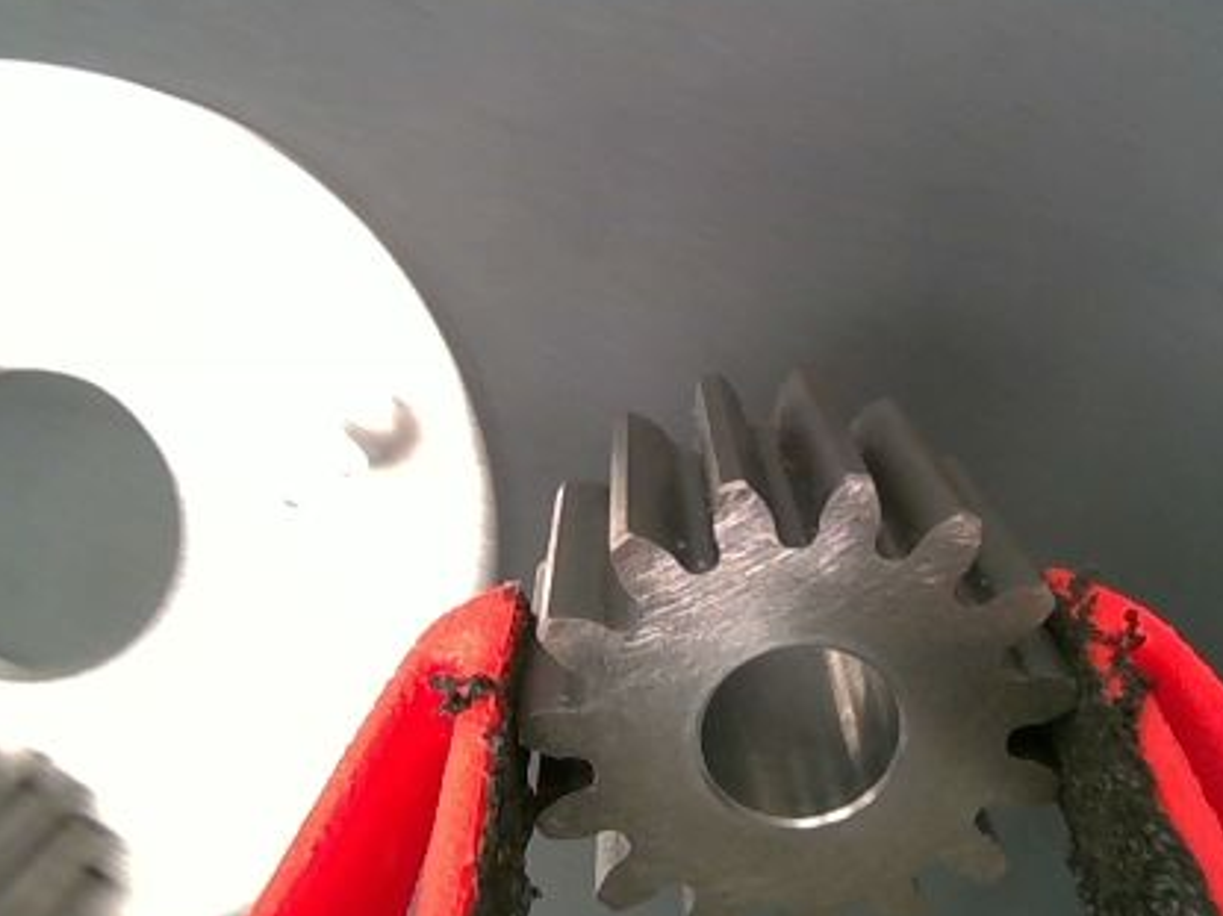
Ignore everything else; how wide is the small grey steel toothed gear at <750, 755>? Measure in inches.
Around 1.5 in across.

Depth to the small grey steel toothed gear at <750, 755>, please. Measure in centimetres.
I'd say 8.8 cm.

